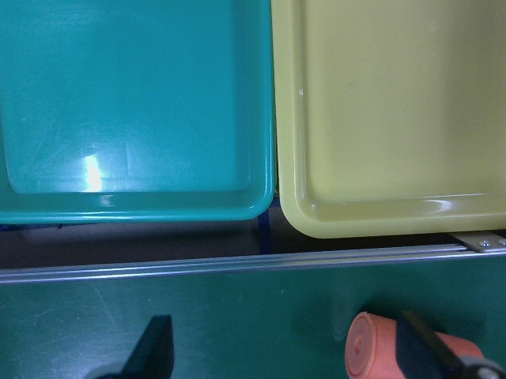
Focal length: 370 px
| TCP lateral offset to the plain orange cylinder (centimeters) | right: 6.1 |
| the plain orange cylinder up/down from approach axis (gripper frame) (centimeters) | down: 5.3 |
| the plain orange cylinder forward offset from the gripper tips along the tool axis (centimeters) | 6.7 |
